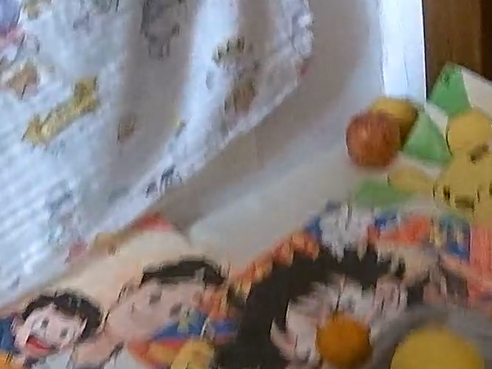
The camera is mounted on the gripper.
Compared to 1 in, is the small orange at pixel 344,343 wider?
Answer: Yes
